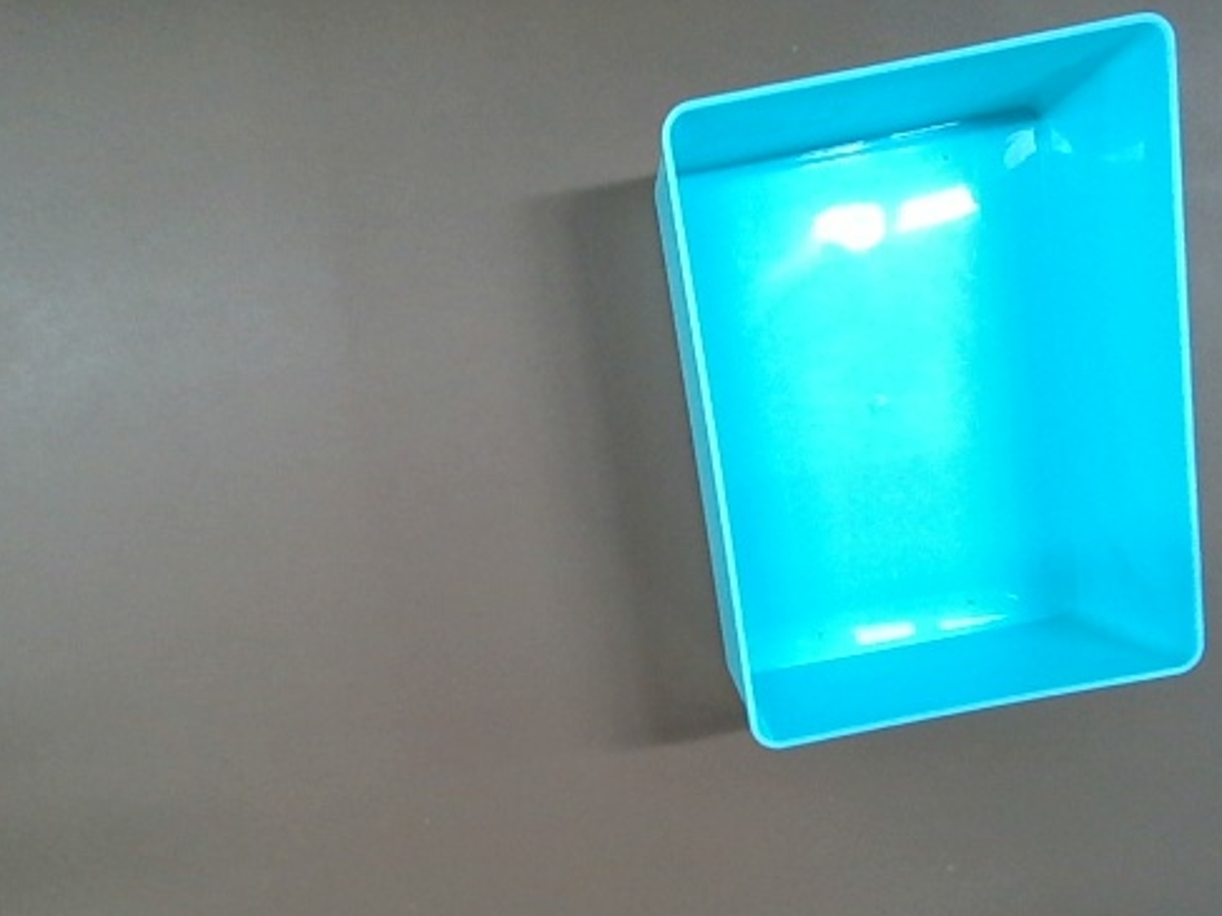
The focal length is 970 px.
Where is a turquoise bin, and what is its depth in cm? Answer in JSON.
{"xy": [932, 420], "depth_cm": 58.3}
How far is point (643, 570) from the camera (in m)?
0.598
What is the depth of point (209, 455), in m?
0.579
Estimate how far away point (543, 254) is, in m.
0.561
